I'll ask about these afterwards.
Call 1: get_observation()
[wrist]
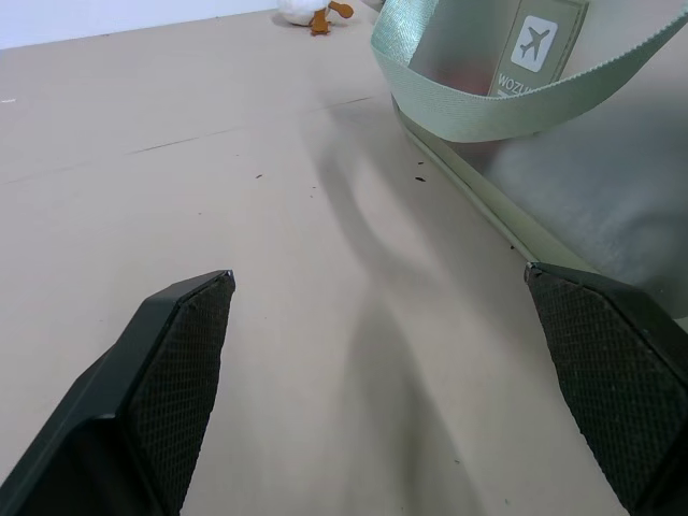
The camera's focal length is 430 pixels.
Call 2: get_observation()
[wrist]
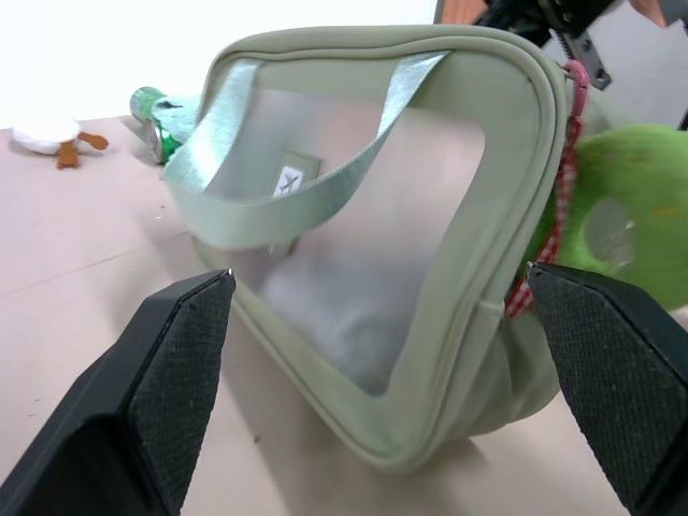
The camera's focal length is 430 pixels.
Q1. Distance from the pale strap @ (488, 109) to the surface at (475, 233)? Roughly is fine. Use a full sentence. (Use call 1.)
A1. The distance from the surface at (475, 233) to the pale strap @ (488, 109) is 0.08 m.

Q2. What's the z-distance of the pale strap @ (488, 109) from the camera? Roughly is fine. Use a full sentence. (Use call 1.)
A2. The camera is separated from the pale strap @ (488, 109) by 0.14 m.

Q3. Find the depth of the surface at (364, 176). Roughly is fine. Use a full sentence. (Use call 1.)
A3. Seen from the camera, the surface at (364, 176) lies at a depth of 0.25 m.

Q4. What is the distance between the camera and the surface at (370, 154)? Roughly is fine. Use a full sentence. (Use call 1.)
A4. The range from the camera to the surface at (370, 154) is 0.27 m.

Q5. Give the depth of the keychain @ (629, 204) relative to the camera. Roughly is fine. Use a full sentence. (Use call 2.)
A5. The keychain @ (629, 204) lies at roughly 0.11 m from the camera.

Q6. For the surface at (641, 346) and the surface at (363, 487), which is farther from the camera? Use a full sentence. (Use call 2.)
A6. Of the pair the surface at (641, 346) and the surface at (363, 487), the one farther out is the surface at (363, 487).

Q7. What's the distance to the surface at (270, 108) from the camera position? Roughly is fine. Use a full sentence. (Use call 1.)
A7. The camera is separated from the surface at (270, 108) by 0.34 m.

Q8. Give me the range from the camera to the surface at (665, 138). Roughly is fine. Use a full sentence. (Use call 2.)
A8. The depth of the surface at (665, 138) is 0.11 m.

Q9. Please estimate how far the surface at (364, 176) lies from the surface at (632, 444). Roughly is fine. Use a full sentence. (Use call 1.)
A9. The surface at (364, 176) and the surface at (632, 444) are 0.21 m apart.

